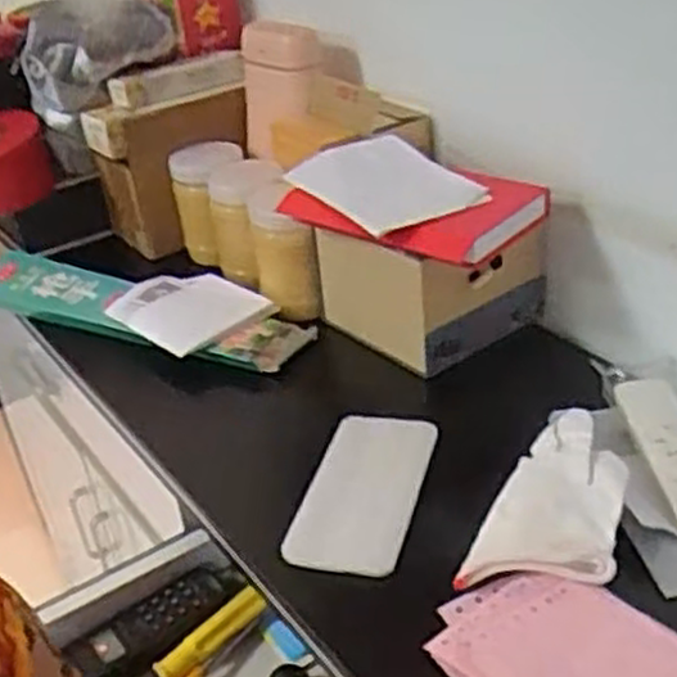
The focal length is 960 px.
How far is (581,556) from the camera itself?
544 mm

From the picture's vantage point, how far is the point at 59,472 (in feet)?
7.182

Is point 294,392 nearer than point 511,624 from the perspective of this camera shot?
No

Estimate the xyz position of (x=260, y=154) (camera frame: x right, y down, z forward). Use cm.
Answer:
(-7.5, -17.5, 92.6)

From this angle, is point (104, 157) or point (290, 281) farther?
point (104, 157)

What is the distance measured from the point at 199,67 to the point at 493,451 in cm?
50.2

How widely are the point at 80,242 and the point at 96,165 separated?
0.104m

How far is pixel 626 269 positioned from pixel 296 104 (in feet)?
1.199

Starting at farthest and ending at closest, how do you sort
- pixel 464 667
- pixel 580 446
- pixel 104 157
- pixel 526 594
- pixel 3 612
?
pixel 104 157 > pixel 580 446 > pixel 526 594 > pixel 464 667 > pixel 3 612

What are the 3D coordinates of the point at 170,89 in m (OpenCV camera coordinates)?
(-0.173, -0.256, 1.002)

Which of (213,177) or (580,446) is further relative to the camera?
(213,177)

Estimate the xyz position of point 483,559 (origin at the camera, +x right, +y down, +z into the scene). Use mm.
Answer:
(84, 128, 550)

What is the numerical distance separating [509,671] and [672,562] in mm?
144

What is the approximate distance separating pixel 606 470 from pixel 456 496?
0.652ft

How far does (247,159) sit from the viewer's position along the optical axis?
91.5cm

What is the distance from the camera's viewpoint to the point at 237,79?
0.950m

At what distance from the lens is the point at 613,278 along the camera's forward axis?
2.411 ft

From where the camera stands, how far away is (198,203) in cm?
91.0

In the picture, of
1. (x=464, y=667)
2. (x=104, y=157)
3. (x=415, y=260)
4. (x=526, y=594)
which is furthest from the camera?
(x=104, y=157)

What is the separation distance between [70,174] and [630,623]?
72.6 cm

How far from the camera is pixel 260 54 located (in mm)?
915

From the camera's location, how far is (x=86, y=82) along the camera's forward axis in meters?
0.970

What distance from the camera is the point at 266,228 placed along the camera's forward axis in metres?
0.824
